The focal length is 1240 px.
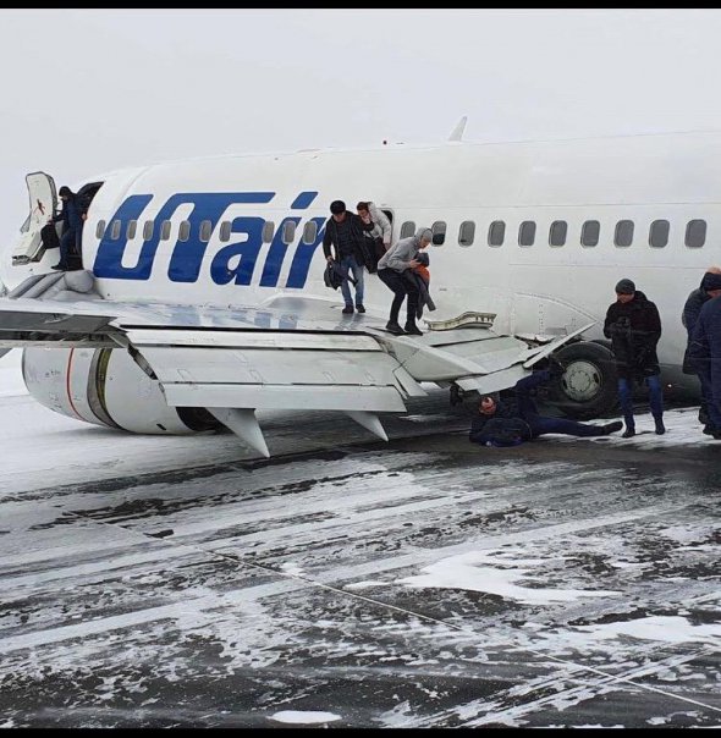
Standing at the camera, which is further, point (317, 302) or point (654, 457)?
point (317, 302)

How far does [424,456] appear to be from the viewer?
1448 cm

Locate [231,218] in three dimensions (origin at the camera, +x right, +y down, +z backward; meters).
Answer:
(-1.95, -2.28, -18.84)

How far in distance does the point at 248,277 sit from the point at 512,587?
10393mm

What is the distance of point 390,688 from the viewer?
713 cm

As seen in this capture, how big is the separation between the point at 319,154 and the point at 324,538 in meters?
9.34

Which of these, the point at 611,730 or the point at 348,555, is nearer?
the point at 611,730

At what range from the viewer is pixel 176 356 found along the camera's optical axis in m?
12.4

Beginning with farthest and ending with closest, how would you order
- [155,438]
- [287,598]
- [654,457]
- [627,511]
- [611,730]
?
[155,438], [654,457], [627,511], [287,598], [611,730]

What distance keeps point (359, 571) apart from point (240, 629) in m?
1.55

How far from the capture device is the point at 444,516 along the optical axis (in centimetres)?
1132

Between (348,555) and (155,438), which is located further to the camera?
(155,438)

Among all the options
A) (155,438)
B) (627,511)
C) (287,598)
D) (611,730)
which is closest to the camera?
(611,730)

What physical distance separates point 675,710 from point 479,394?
27.5 ft

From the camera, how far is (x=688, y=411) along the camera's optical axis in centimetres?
1727

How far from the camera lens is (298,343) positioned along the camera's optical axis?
558 inches

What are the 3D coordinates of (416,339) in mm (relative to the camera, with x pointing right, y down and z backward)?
(698, -376, -15633)

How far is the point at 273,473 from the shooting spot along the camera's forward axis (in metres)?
13.7

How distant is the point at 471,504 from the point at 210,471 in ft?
11.5

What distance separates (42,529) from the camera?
11.3 meters

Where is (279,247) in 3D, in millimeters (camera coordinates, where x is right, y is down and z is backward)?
(-1199, -1793, -18359)

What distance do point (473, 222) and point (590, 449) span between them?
3.96 metres

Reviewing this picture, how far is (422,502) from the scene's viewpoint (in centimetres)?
1194
